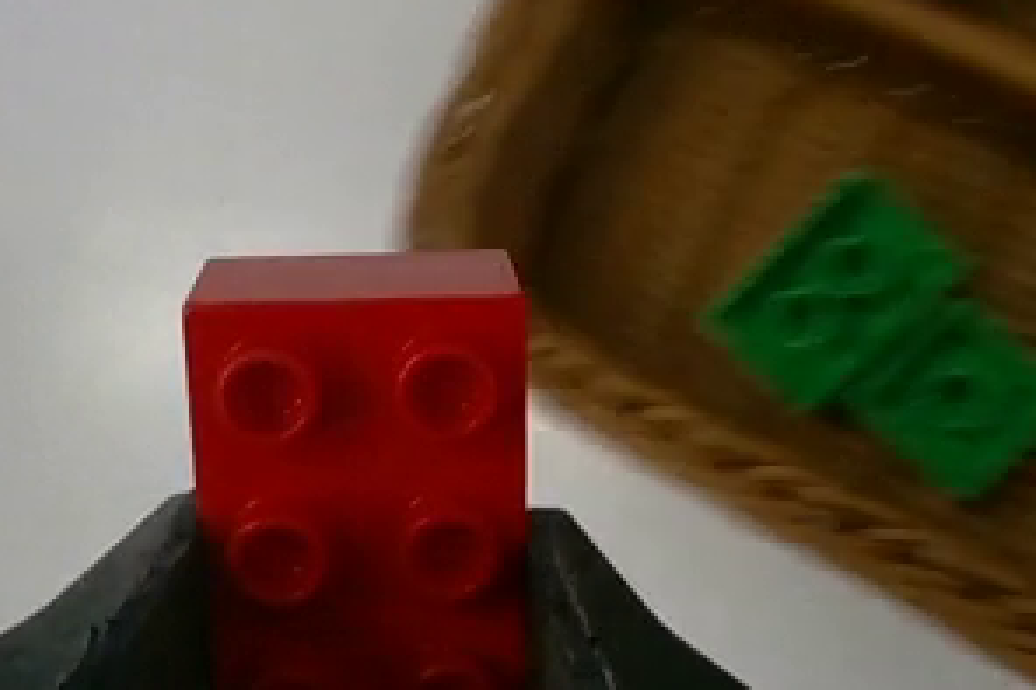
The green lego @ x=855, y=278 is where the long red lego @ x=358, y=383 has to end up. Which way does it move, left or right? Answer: Right
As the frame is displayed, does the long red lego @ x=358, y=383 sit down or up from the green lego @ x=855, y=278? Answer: Down
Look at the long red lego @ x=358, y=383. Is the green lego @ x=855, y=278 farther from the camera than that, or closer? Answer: Farther
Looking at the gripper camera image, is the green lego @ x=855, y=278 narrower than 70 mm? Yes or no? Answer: Yes
